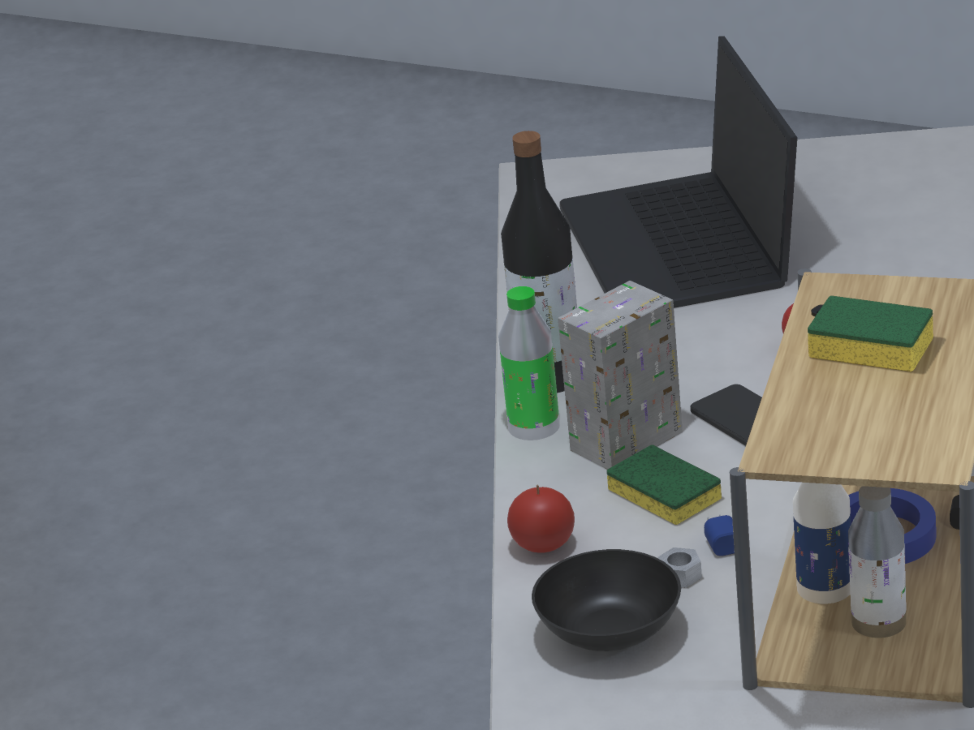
### Estimate the distance from the camera to the spot at (540, 614). (Unit: m)
2.81

### I want to know how far the plug at (720, 534) is from the camera. (Unit: m)
2.93

### How far away from the viewer does the bottle at (527, 369) sit? (Unit: m)
3.12

### what is distance between the spot at (643, 603) and the plug at (720, 534)
(Unit: m)
0.12

### Let me know the depth of the box at (620, 374). (Unit: m)
3.05

### Length of the straight line joining the box at (620, 374) and the bottle at (527, 369)? (Unit: m)
0.12

